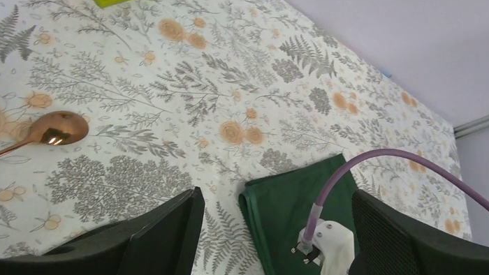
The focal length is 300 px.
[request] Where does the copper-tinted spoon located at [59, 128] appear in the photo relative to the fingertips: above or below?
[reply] Above.
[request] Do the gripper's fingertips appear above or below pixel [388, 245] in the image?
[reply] Above.
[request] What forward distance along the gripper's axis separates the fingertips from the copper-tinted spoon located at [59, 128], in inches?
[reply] 6 inches.
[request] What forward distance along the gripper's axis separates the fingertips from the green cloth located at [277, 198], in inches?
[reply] 6 inches.
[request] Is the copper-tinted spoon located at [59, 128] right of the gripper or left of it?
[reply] Left.
